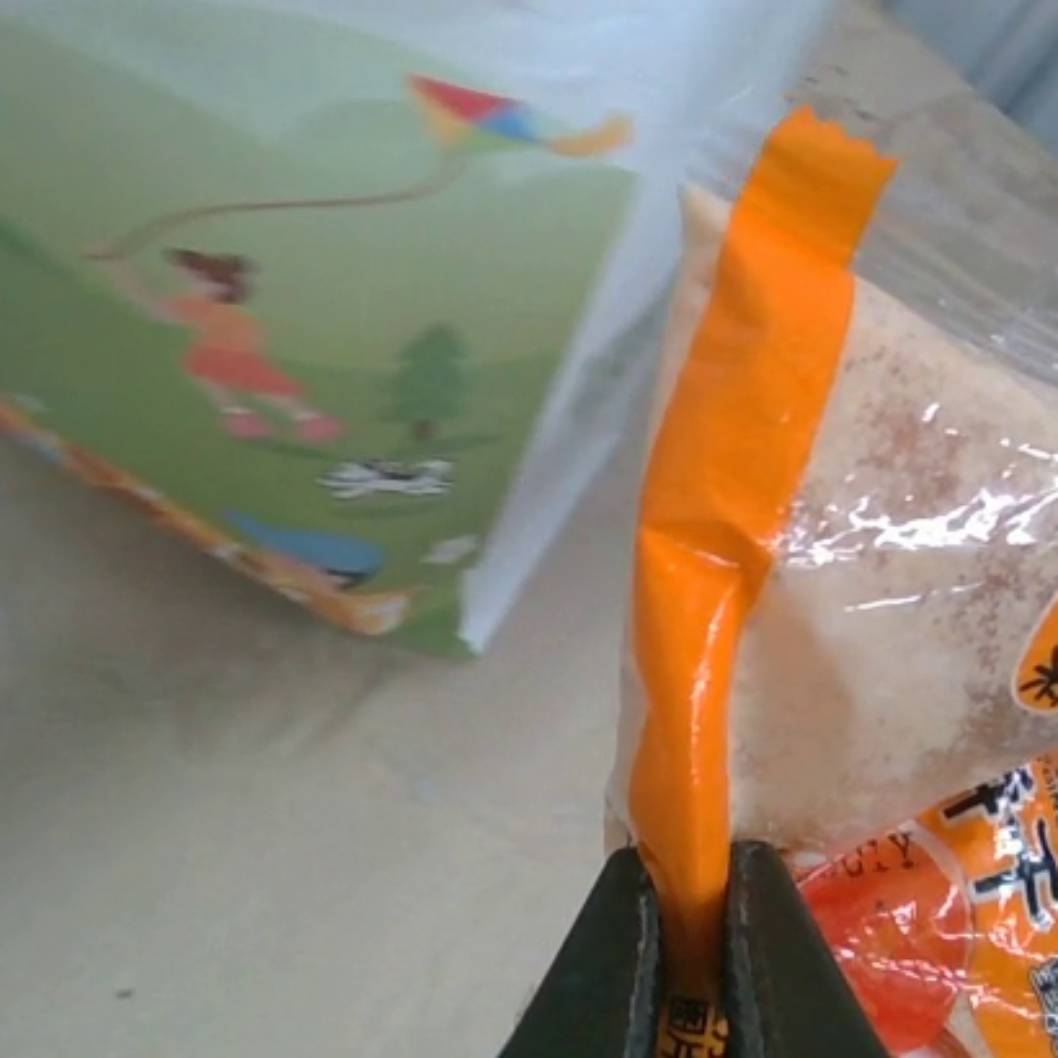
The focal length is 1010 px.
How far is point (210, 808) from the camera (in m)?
0.268
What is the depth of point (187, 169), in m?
0.133
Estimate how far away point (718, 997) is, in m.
0.083
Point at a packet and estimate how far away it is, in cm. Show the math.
Position in the image: (950, 538)
Endpoints: (687, 197), (1050, 748)
Apparent size = √((1050 - 687)² + (748 - 197)²) = 660 px
Real size ≈ 5.6 cm
Distance = focal length · real size / apparent size = 1010 · 5.6 / 660 = 8.6 cm
